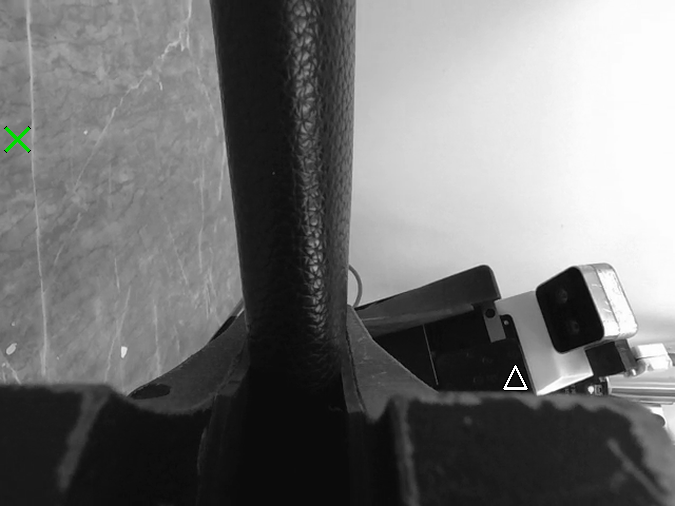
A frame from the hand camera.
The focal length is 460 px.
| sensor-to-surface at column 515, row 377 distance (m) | 0.26 |
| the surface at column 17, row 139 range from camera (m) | 0.29 |
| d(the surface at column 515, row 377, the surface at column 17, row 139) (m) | 0.34 |
